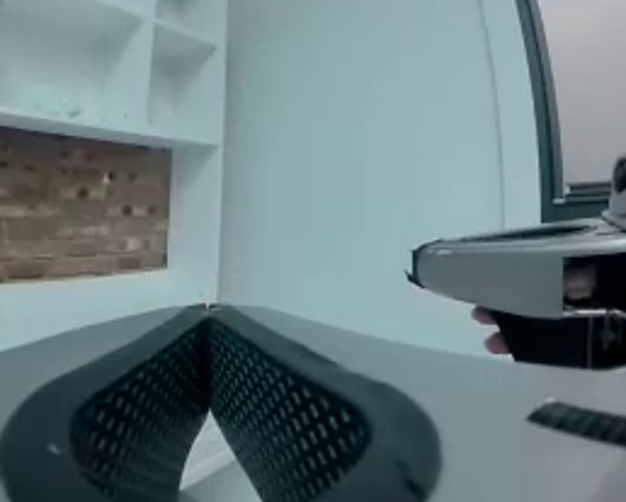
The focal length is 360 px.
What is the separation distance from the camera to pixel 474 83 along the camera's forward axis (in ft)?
3.198

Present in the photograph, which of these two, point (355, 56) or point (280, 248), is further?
point (280, 248)

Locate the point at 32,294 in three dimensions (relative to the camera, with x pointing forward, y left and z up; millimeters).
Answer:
(859, 747, -174)

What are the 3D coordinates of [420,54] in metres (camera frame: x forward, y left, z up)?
(1.024, -0.358, 0.568)

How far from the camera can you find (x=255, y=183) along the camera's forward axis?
1.379 meters

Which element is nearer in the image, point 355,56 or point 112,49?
point 112,49

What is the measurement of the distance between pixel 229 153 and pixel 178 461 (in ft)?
4.680

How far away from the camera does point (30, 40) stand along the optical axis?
0.675 meters

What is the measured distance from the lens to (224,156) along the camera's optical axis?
56.57 inches

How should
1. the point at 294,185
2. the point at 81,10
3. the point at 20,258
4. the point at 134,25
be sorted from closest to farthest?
the point at 81,10 → the point at 134,25 → the point at 20,258 → the point at 294,185

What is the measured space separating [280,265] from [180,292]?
0.365 m

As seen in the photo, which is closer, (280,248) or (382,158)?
(382,158)

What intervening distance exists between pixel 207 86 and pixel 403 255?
0.803 metres

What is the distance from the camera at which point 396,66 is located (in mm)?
1063

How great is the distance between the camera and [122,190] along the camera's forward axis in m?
1.122

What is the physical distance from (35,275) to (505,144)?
1378 millimetres

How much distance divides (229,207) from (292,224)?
0.301 m

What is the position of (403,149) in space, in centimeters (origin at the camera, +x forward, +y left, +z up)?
(110.2, -28.2, 29.3)

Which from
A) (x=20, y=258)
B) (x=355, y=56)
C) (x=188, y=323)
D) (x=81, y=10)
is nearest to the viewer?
(x=188, y=323)

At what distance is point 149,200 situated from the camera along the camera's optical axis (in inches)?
48.11

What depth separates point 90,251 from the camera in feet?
3.488

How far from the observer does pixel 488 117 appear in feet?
3.200
